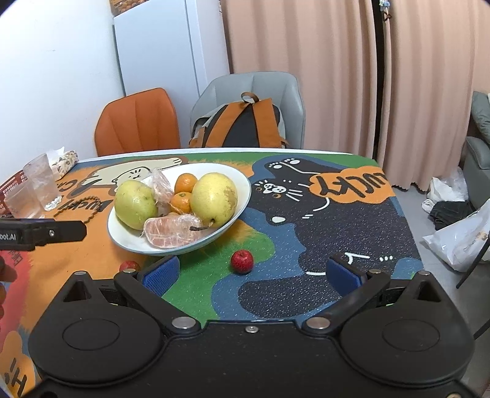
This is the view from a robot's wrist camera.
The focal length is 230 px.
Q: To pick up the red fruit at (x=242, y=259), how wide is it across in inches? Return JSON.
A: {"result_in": 0.9}
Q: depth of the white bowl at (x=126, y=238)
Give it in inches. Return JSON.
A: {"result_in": 10.4}
